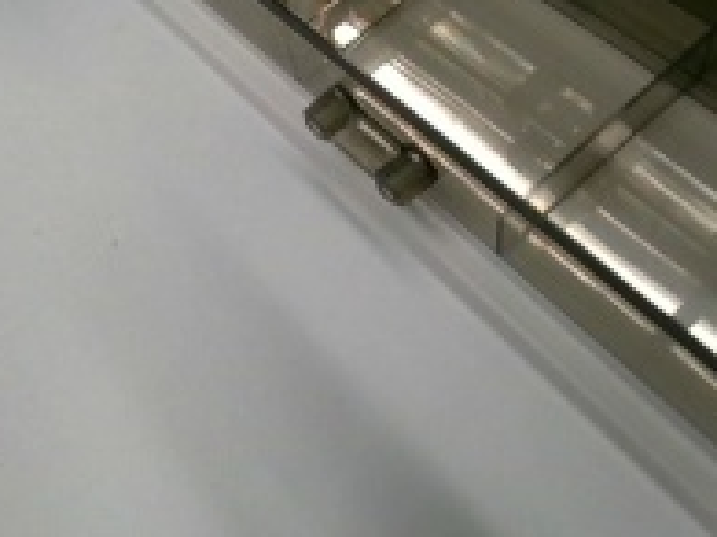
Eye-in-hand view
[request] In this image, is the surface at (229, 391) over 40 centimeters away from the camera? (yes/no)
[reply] No.
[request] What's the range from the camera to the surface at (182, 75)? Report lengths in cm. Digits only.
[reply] 21.9
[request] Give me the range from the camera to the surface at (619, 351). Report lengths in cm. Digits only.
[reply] 16.7
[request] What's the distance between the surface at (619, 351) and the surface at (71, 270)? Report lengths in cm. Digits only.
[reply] 12.8
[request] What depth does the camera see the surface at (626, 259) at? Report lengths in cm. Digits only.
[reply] 17.9
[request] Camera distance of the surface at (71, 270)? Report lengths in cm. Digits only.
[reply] 19.5
